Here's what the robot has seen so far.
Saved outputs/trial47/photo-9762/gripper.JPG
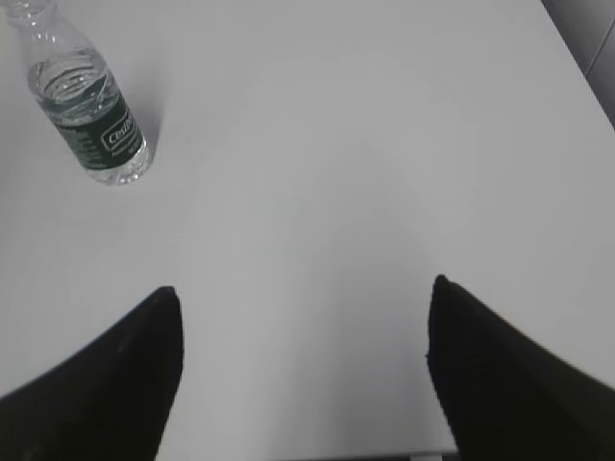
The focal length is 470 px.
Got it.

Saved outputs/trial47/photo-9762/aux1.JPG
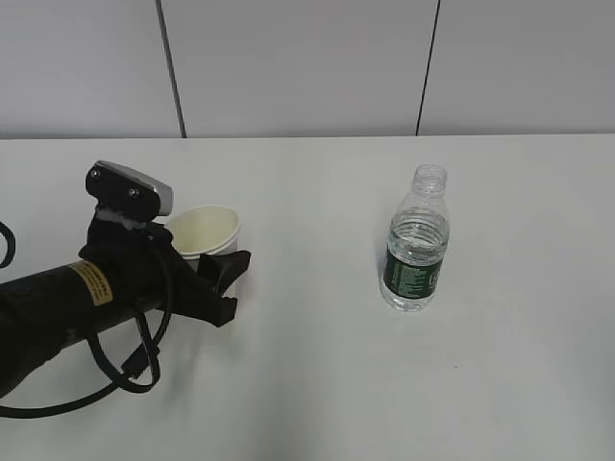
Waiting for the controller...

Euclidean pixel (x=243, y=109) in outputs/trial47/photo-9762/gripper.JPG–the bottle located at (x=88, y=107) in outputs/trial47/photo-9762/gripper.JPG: 16.2 cm.
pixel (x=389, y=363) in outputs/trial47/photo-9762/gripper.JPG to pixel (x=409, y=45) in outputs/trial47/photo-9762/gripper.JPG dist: 35.4 cm.
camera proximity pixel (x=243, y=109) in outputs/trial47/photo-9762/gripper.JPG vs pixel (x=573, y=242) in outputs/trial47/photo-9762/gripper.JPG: Pixel (x=573, y=242) in outputs/trial47/photo-9762/gripper.JPG.
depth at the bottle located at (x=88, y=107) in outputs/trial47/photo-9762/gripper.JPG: 36.3 cm.
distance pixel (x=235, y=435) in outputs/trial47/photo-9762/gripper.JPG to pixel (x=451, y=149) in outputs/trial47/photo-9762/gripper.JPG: 30.1 cm.
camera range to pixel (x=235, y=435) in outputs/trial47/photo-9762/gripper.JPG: 31.4 cm.
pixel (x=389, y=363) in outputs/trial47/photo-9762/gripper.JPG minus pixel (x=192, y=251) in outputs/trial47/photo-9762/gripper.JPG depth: -6.2 cm.
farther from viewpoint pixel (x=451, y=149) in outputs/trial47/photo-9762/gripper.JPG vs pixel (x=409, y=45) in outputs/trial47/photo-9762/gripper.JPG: Pixel (x=409, y=45) in outputs/trial47/photo-9762/gripper.JPG.
